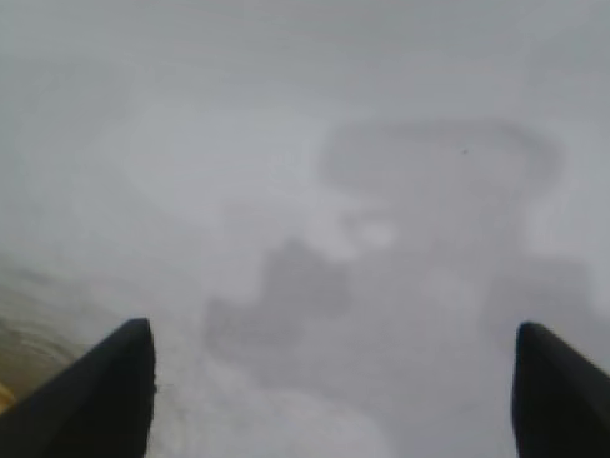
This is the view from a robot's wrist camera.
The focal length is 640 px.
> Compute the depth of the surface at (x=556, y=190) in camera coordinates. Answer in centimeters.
~24 cm.
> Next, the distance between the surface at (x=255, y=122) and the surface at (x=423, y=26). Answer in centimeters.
~8 cm.
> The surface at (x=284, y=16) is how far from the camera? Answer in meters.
~0.27 m.
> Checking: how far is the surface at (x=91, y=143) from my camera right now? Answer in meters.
~0.29 m.
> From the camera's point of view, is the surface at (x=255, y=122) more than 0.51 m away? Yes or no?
No.
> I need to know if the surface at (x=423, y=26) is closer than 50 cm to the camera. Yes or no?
Yes.
